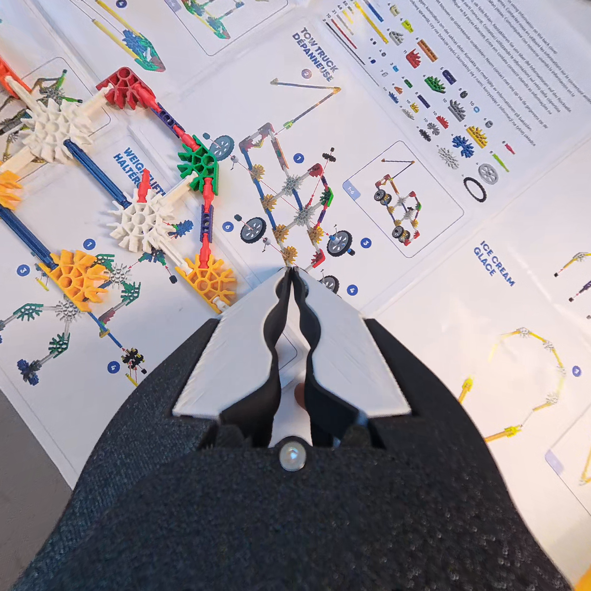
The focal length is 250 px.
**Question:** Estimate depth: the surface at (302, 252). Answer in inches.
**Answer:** 6.1 in

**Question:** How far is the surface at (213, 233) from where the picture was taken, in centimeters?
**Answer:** 15.2 cm

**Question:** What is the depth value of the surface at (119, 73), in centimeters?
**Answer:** 15.3 cm

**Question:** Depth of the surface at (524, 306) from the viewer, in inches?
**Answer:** 6.3 in

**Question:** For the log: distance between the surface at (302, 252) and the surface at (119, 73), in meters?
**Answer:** 0.158 m

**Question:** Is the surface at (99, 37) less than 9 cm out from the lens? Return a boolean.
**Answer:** False

